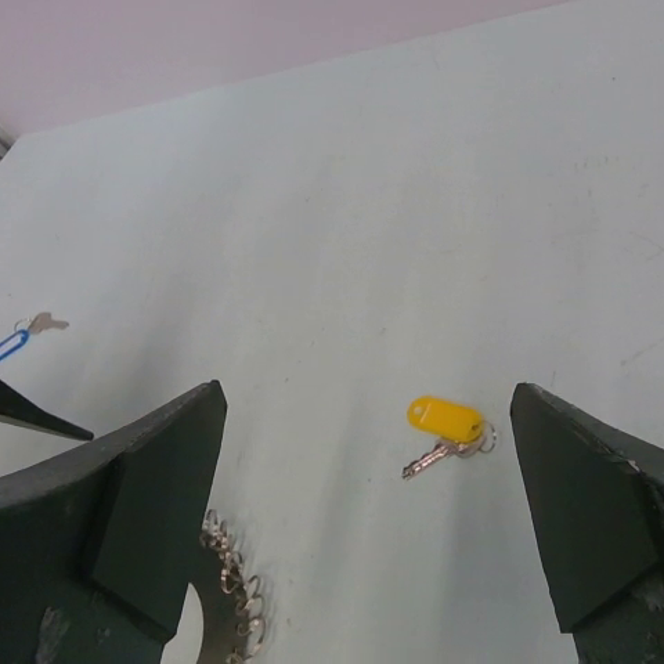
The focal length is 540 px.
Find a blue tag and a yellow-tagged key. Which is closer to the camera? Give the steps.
Blue tag: at (10, 345), depth ~ 52.6 cm
Yellow-tagged key: at (443, 418), depth ~ 32.2 cm
Comparison: 32.2 < 52.6
Answer: yellow-tagged key
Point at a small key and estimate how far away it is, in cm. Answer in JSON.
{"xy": [43, 321], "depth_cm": 52.9}
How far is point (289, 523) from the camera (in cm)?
32.3
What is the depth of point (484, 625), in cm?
25.9
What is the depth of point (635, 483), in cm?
8.0
